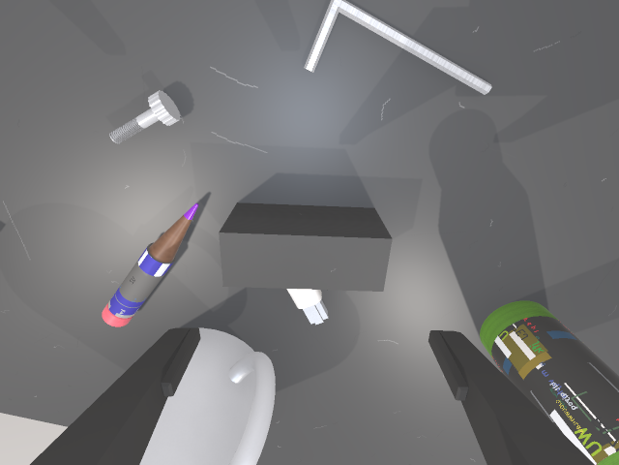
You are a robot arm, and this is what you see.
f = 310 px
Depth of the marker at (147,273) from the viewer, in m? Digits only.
0.172
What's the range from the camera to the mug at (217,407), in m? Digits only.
0.165
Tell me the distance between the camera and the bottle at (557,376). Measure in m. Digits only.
0.155
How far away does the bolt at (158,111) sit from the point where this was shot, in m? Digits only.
0.139
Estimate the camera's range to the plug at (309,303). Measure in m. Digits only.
0.183
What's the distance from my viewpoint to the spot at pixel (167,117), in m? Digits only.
0.142
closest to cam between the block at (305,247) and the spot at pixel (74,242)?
block at (305,247)
